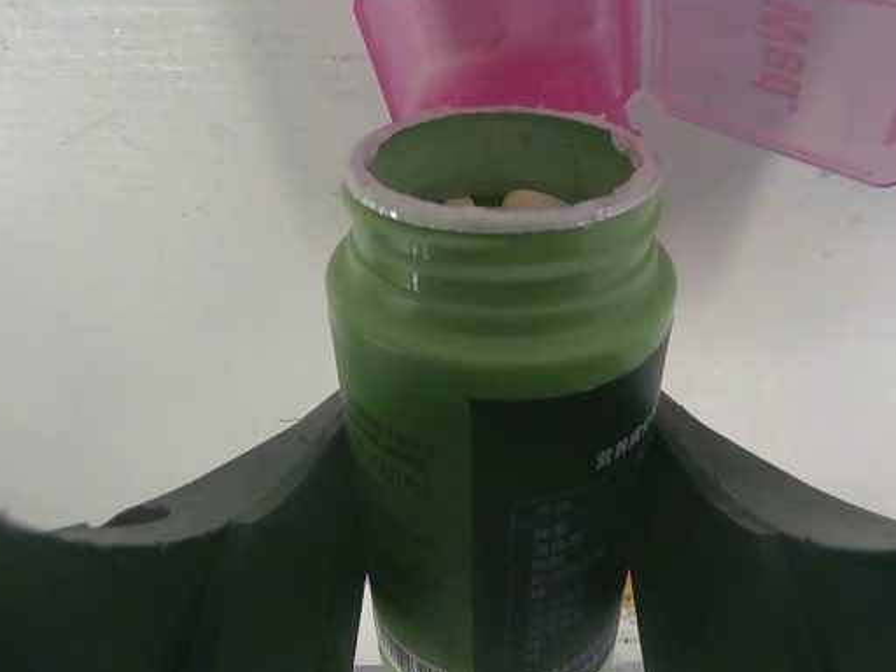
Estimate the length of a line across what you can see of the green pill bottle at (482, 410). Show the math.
Physical size ~ 4.5 cm
Edges: (345, 410), (655, 410)
Size in the image = 655 - 345 = 310 px
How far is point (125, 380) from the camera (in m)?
0.205
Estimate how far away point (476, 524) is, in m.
0.095
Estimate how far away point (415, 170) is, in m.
0.103
